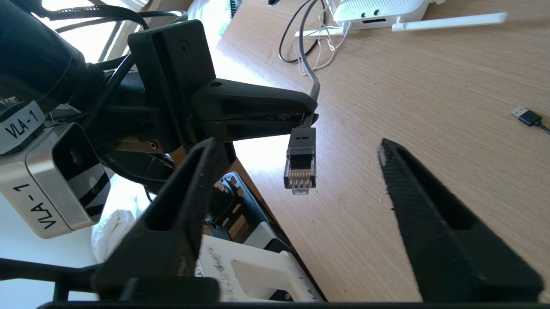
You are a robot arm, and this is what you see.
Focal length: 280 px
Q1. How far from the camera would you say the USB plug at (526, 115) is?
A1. ~0.325 m

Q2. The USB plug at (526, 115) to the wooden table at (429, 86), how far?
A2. ~0.132 m

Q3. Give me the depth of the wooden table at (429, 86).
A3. ~0.428 m

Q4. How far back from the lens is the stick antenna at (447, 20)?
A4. ~0.421 m

